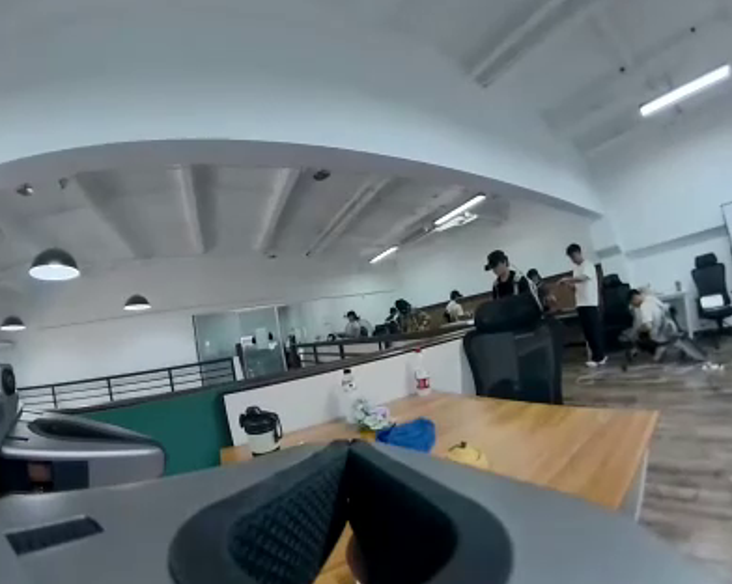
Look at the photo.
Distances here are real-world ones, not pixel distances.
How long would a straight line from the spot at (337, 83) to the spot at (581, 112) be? 3.33 meters
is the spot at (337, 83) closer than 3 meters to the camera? Yes
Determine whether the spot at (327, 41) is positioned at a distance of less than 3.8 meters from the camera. Yes
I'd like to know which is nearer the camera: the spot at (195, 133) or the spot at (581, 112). The spot at (195, 133)
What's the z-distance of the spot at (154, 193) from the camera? 3.40 meters
